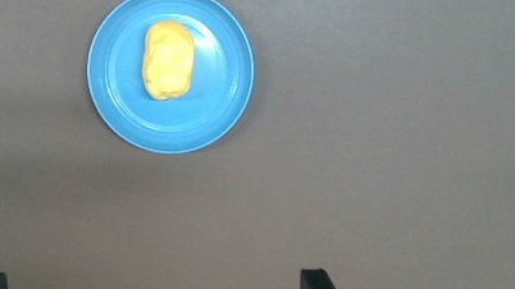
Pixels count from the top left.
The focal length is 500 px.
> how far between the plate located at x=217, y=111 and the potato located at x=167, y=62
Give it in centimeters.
about 9.5 cm
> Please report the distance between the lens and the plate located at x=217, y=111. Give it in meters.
about 0.600 m
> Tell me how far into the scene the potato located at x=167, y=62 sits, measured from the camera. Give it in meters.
about 0.550 m
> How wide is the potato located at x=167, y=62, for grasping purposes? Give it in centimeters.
about 5.6 cm
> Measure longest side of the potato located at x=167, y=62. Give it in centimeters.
about 9.0 cm
